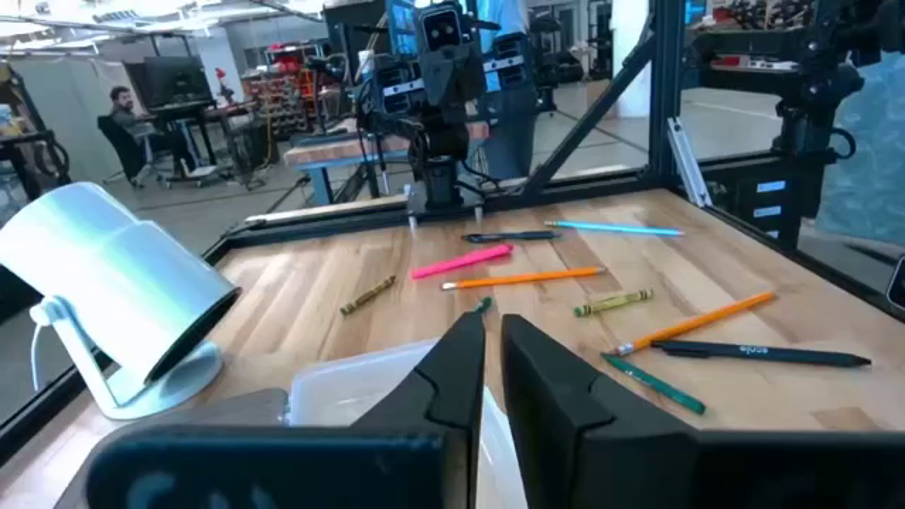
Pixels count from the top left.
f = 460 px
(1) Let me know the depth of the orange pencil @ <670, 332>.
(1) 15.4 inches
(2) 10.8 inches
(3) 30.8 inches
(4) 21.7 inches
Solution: 1
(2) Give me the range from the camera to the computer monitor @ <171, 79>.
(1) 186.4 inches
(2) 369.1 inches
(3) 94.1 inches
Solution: 1
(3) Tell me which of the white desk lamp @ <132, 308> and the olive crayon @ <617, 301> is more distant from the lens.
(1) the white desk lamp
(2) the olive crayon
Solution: 2
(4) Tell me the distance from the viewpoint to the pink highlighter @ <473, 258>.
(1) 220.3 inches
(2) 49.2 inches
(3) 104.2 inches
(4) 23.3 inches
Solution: 4
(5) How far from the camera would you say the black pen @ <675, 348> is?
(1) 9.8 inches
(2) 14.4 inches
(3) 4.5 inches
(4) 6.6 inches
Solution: 2
